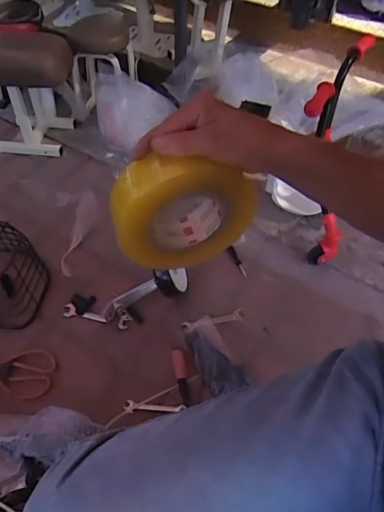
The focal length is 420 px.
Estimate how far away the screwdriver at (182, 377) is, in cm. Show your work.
Opposite edges: (176, 347), (187, 407)
Physical span across the line of sight: about 12.3 cm
Span in the image = sqrt((187 - 176)^2 + (407 - 347)^2) = 61 px
Depth = focal length * physical span / span in the image = 420 * 12.3 / 61 = 84.7 cm
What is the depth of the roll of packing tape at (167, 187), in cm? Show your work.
Opposite edges: (110, 209), (256, 209)
Physical span across the line of sight: about 15.3 cm
Span in the image = 256 - 110 = 146 px
Depth = focal length * physical span / span in the image = 420 * 15.3 / 146 = 44.0 cm
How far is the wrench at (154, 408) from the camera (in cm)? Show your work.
Opposite edges: (125, 403), (185, 409)
Physical span across the line of sight: about 11.9 cm
Span in the image = sqrt((185 - 125)^2 + (409 - 403)^2) = 60 px
Depth = focal length * physical span / span in the image = 420 * 11.9 / 60 = 83.3 cm
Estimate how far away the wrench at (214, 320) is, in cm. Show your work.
Opposite edges: (181, 324), (244, 314)
Physical span across the line of sight: about 14.2 cm
Span in the image = sqrt((244 - 181)^2 + (324 - 314)^2) = 64 px
Depth = focal length * physical span / span in the image = 420 * 14.2 / 64 = 93.2 cm
